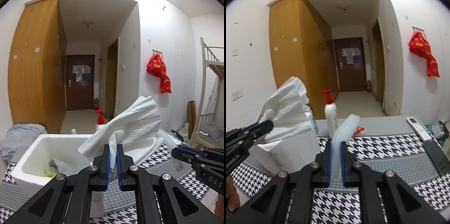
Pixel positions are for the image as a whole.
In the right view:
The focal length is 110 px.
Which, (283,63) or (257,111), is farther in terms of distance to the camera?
(283,63)

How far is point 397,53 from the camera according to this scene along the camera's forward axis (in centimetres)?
109.5

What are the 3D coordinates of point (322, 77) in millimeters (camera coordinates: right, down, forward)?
(-319, -701, 2019)

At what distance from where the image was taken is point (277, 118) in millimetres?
140

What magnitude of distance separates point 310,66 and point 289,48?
450mm

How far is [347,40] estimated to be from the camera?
312.2cm

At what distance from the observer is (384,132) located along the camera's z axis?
42.4 centimetres

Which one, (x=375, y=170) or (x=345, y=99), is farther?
(x=345, y=99)

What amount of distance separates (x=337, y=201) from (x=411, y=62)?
145.6 cm

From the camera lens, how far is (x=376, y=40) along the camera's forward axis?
2074 mm

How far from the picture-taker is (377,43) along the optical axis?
2111 millimetres

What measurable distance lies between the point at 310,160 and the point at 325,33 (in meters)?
2.989

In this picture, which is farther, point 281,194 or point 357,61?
point 357,61

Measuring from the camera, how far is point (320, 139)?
44.2cm

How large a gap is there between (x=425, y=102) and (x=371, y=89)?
8.311 feet

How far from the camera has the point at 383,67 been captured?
2.357m

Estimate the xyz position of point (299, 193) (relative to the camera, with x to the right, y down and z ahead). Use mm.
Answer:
(-23, 48, 46)
